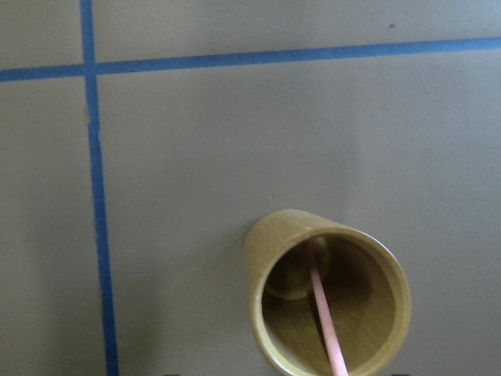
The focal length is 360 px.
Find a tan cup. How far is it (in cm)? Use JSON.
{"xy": [274, 281], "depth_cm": 30.4}
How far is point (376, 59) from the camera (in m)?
0.315
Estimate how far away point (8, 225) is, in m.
0.300
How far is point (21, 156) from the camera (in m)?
0.301
